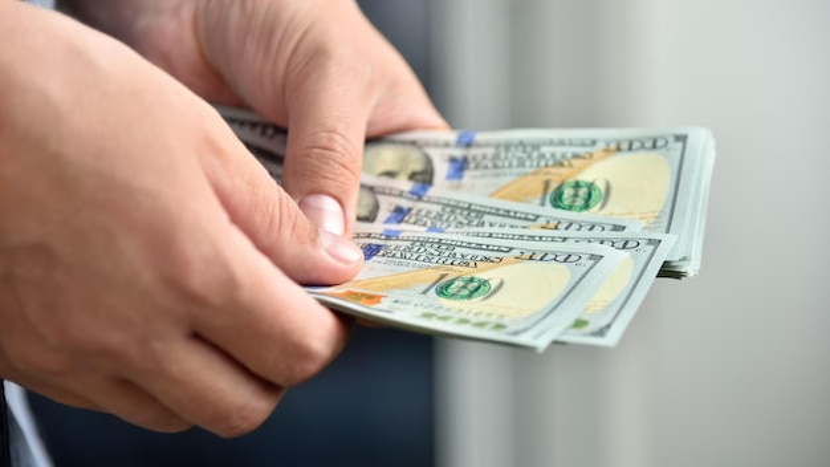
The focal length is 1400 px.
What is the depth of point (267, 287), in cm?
31.1
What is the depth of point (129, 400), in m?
0.329
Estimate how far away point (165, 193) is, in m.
0.296
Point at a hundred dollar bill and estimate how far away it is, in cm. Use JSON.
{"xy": [548, 173], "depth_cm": 41.9}
